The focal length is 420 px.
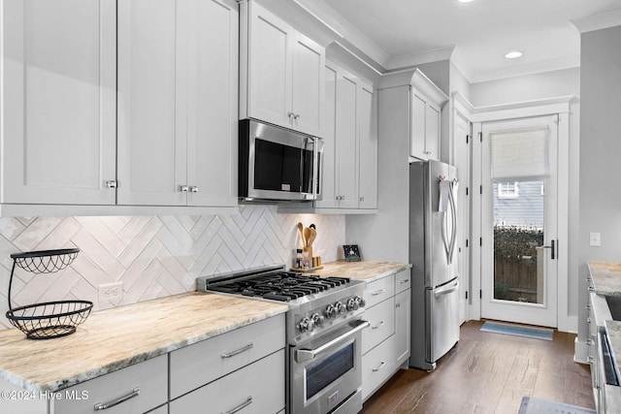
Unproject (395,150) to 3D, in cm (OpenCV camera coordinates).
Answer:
(76, -50, 377)

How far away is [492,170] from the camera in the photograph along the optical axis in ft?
17.0

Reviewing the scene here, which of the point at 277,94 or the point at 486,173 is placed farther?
the point at 486,173

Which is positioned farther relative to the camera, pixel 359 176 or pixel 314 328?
pixel 359 176

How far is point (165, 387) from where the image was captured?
1.44m

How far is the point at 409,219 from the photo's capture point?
12.1 feet

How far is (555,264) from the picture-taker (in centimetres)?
482

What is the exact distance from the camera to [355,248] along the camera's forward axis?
394 cm

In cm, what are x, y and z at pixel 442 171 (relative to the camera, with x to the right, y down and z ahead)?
(120, -33, 382)

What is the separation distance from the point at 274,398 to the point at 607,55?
12.6 feet

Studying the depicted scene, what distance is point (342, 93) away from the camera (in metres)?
3.31

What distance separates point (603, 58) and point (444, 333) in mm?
2749

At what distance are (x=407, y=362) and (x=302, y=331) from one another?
1.94m

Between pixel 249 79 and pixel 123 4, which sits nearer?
pixel 123 4

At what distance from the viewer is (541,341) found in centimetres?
438

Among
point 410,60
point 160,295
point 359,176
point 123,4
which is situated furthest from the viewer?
point 410,60

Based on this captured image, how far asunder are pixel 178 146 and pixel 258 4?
3.19 ft

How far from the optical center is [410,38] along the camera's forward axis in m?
4.02

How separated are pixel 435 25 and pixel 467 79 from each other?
5.06 feet

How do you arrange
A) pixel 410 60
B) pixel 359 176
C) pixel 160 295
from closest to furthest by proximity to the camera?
pixel 160 295 → pixel 359 176 → pixel 410 60

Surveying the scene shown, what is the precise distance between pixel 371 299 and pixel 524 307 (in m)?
2.98

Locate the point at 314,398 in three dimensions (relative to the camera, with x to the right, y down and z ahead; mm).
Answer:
(23, 1013, 2223)

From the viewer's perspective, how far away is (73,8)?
1.49m
